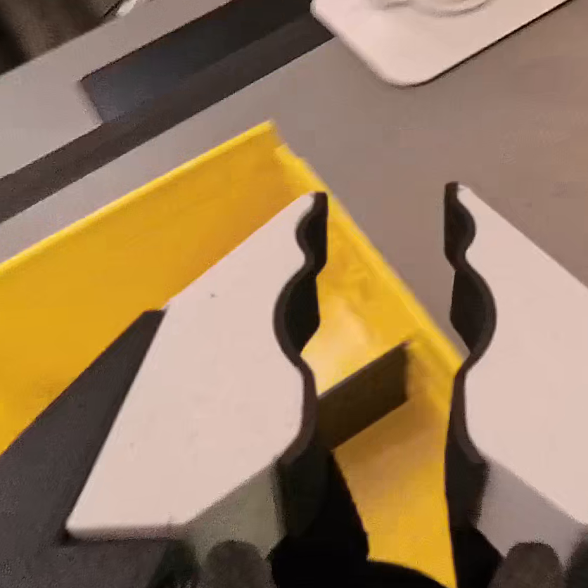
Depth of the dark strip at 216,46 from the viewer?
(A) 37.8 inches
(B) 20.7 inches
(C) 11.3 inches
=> B
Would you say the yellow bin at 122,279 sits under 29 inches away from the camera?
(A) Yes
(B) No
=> A
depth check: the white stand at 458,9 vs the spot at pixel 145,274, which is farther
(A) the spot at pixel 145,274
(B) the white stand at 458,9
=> B
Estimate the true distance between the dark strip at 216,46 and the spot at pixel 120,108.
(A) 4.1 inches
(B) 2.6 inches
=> A
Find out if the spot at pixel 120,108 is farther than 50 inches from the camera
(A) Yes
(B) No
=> B
